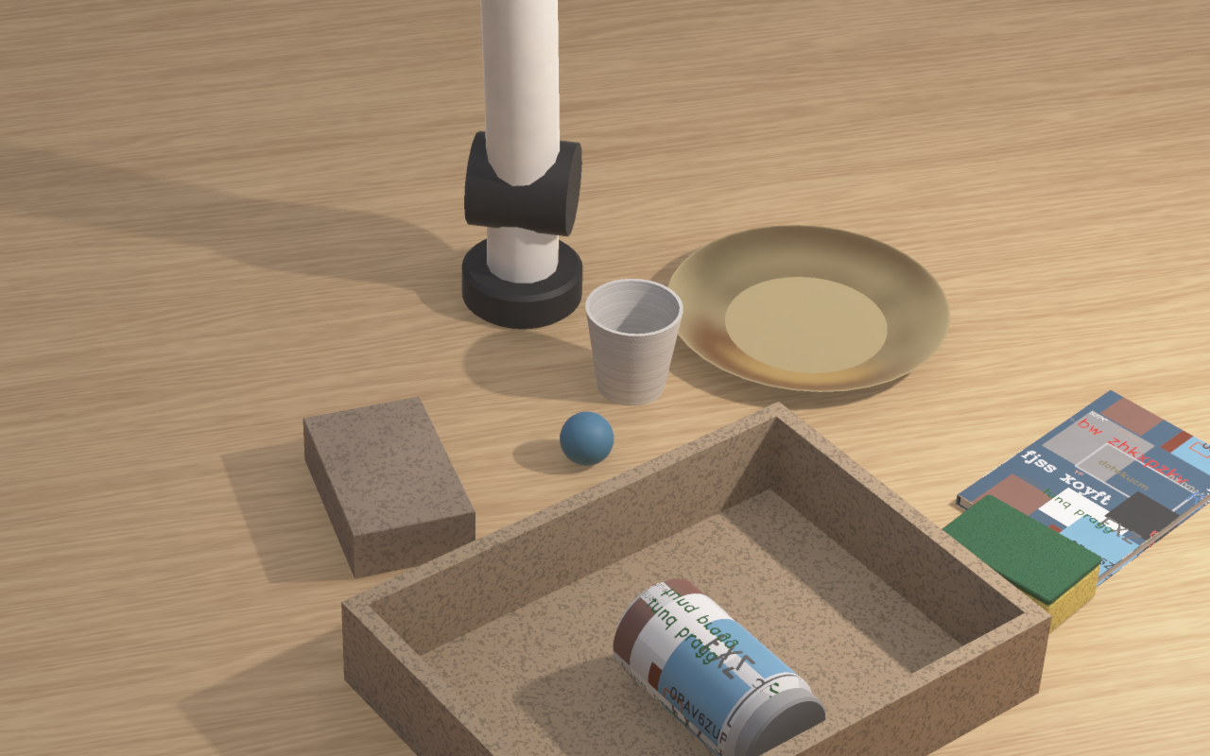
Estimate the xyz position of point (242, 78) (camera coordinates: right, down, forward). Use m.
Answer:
(-0.345, -0.285, 2.633)

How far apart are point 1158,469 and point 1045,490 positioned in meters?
0.099

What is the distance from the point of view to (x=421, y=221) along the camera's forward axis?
96.49 inches

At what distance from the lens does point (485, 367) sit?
228.4cm

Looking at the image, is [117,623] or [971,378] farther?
[971,378]

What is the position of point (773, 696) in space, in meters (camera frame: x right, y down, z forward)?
(0.114, 0.216, 1.872)

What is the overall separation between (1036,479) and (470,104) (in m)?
0.722

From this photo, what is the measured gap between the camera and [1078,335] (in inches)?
92.31

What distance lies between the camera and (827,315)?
2351 millimetres

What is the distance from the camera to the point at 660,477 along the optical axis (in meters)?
2.071

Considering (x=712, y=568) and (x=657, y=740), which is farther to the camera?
(x=712, y=568)

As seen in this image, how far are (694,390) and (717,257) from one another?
0.168m

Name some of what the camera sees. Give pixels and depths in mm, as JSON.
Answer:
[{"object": "ball", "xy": [586, 438], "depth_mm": 2158}, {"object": "plate", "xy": [809, 308], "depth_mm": 2357}]

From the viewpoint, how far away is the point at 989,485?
7.102 feet

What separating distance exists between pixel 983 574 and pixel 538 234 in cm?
52.0

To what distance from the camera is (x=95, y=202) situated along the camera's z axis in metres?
2.459

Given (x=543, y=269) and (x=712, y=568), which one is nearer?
(x=712, y=568)

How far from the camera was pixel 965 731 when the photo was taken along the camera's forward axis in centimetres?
195.9
